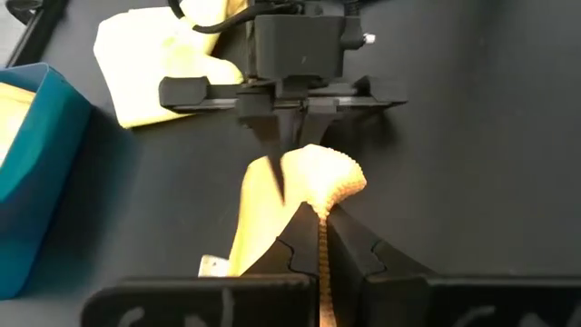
Of the surface at (251,105) and the surface at (324,63), which lies nearer to the camera? -> surface at (324,63)
Of the surface at (147,42) and the surface at (23,41), which lies nearer to the camera? -> surface at (147,42)
Of the surface at (83,34) and the surface at (456,129), which lies nearer to the camera? -> surface at (456,129)
how far away is the surface at (307,125) from the camera in this shot
I need it in cm. -> 22.6
Find the real distance, not the image one, between the surface at (83,34) and the surface at (456,129). I need it in cm. -> 53.9
